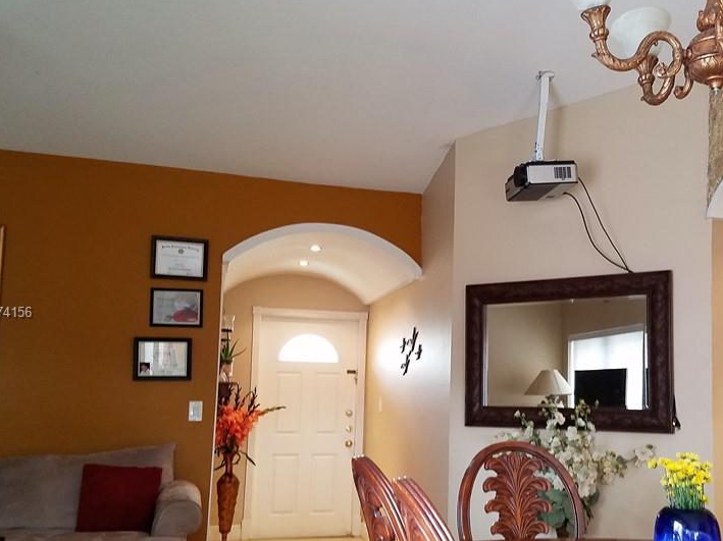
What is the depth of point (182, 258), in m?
5.470
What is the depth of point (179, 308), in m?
5.435
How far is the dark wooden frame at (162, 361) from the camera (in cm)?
539.0
